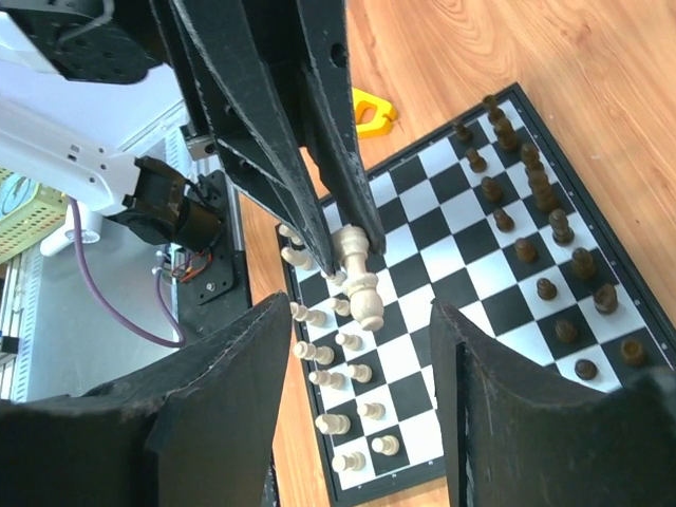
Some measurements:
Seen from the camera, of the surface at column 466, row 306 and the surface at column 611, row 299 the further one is the surface at column 466, row 306.
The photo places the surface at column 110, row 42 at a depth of 26 cm.
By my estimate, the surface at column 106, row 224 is 82 cm from the camera.
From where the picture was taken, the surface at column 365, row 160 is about 55 cm away.
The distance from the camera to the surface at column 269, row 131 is 17 cm.
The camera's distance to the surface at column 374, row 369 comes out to 43 cm.
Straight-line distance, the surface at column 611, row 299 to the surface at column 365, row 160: 32 cm.
